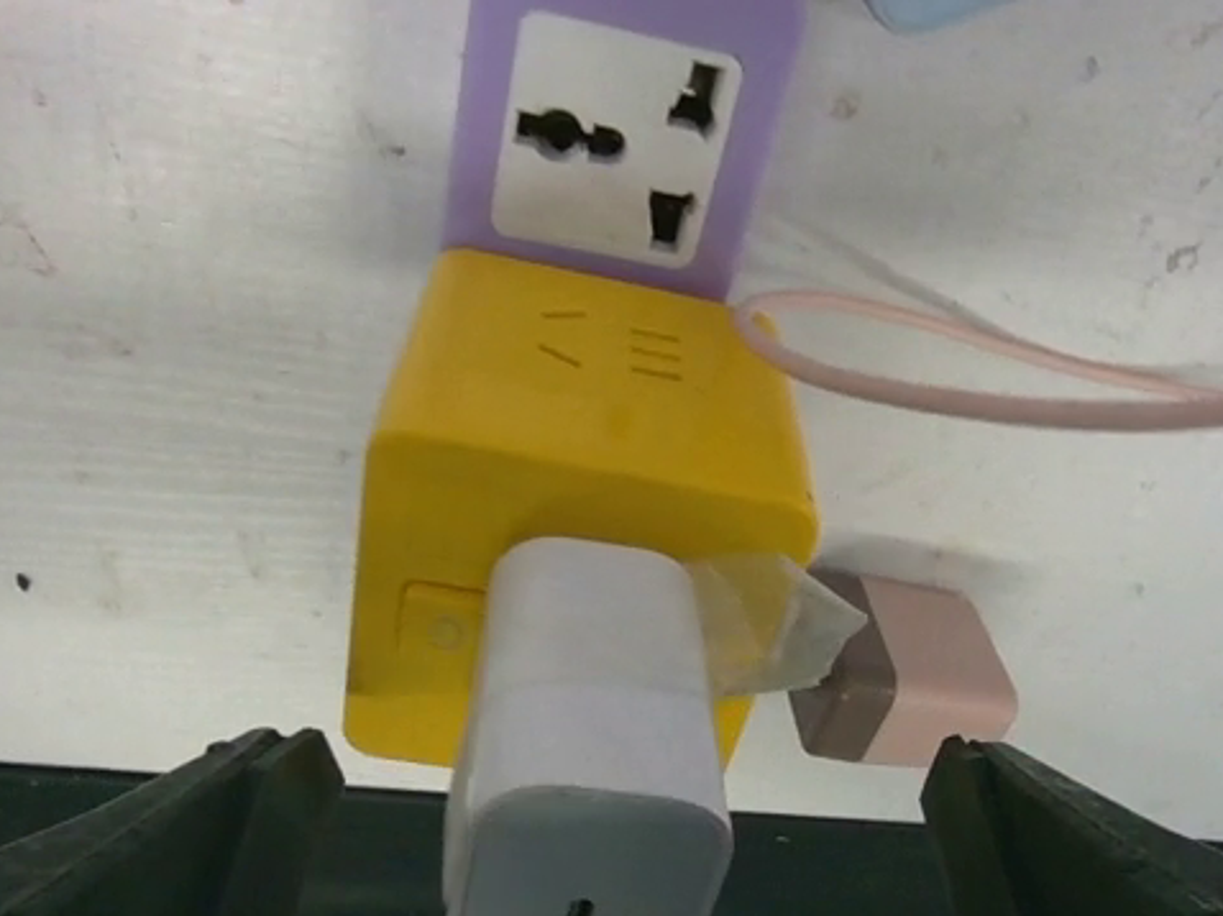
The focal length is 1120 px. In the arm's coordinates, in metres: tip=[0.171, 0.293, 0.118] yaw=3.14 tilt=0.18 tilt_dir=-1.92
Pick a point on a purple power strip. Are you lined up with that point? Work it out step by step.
Purple power strip: at (702, 280)
Going straight down, the gripper lands at: (621, 748)
Gap right in the picture: about 0.018 m
Gap up in the picture: about 0.031 m
Picture right, in the arm's axes = (cos(yaw), sin(yaw)) = (cos(3.14), sin(3.14)) = (-1.000, 0.002)
Picture up, in the arm's axes = (-sin(yaw), cos(yaw)) = (-0.002, -1.000)
Move = gap right * picture right + gap up * picture up = 0.018 * (-1.000, 0.002) + 0.031 * (-0.002, -1.000) = (-0.018, -0.031) m
Goal = tip + move = (0.171, 0.293) + (-0.018, -0.031) = (0.153, 0.262) m
Length of the move = sqrt((-0.018)^2 + (-0.031)^2) = 0.036 m
Lined up (within 0.02 m)? 0.036 >= 0.02, so no
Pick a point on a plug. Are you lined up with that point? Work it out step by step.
Plug: at (587, 837)
Going straight down, the gripper lands at: (621, 748)
Gap right in the picture: about -0.005 m
Gap up in the picture: about 0.019 m (measured in the arm's xy plane; from this camera angle, the point appears below the landing spot)
Picture right, in the arm's axes = (cos(yaw), sin(yaw)) = (cos(3.14), sin(3.14)) = (-1.000, 0.002)
Picture up, in the arm's axes = (-sin(yaw), cos(yaw)) = (-0.002, -1.000)
Move = gap right * picture right + gap up * picture up = -0.005 * (-1.000, 0.002) + 0.019 * (-0.002, -1.000) = (0.005, -0.019) m
Goal = tip + move = (0.171, 0.293) + (0.005, -0.019) = (0.176, 0.274) m
Length of the move = sqrt(0.005^2 + (-0.019)^2) = 0.01965 m
Lined up (within 0.02 m)? 0.01965 < 0.02, so yes
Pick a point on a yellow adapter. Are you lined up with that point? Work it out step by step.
Yellow adapter: at (587, 420)
Going straight down, the gripper lands at: (621, 748)
Gap right in the picture: about -0.003 m
Gap up in the picture: about 0.035 m
Picture right, in the arm's axes = (cos(yaw), sin(yaw)) = (cos(3.14), sin(3.14)) = (-1.000, 0.002)
Picture up, in the arm's axes = (-sin(yaw), cos(yaw)) = (-0.002, -1.000)
Move = gap right * picture right + gap up * picture up = -0.003 * (-1.000, 0.002) + 0.035 * (-0.002, -1.000) = (0.003, -0.035) m
Goal = tip + move = (0.171, 0.293) + (0.003, -0.035) = (0.174, 0.258) m
Length of the move = sqrt(0.003^2 + (-0.035)^2) = 0.035 m
Lined up (within 0.02 m)? 0.035 >= 0.02, so no
